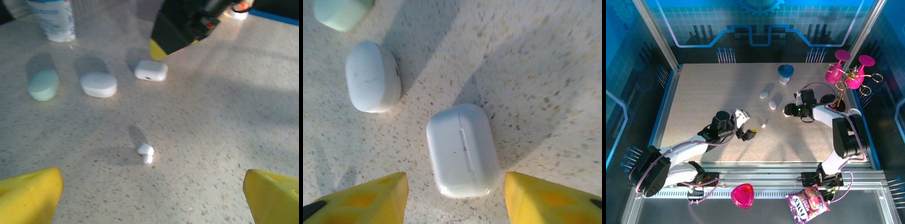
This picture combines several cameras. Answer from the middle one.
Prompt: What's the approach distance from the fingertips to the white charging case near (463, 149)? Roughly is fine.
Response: Approx. 2 centimeters.

